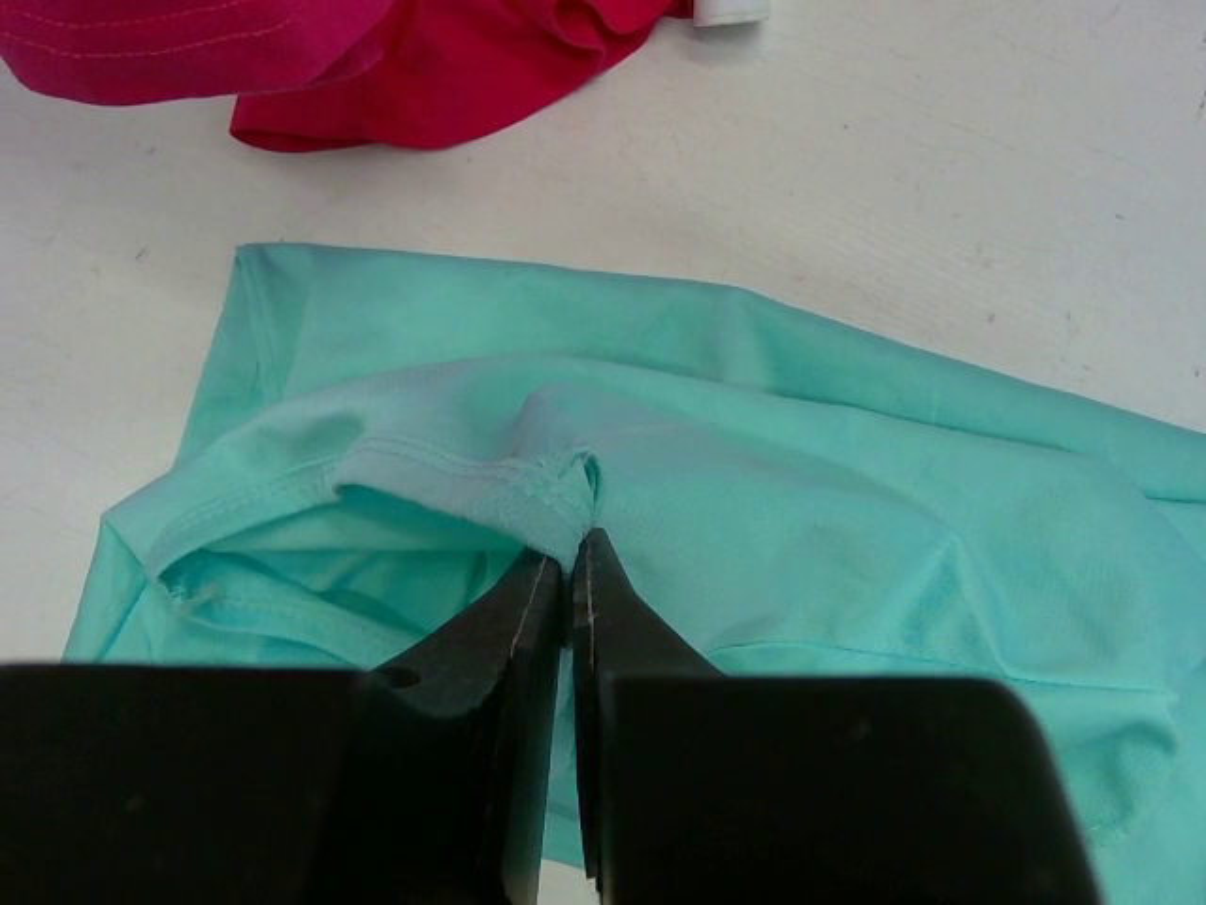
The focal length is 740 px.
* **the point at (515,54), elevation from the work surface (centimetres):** 1.6
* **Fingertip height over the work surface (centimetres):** 13.3
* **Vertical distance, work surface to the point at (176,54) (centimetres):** 14.0
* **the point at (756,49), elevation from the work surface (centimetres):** 0.0
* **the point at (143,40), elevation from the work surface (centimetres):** 14.4
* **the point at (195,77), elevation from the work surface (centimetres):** 13.4
